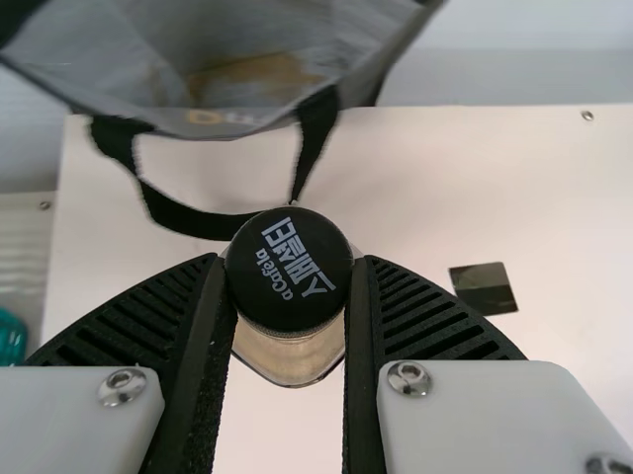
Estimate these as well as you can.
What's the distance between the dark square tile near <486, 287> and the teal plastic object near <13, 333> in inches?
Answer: Looks like 20.0 inches.
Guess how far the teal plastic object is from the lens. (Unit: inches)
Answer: The teal plastic object sits about 16.6 inches away.
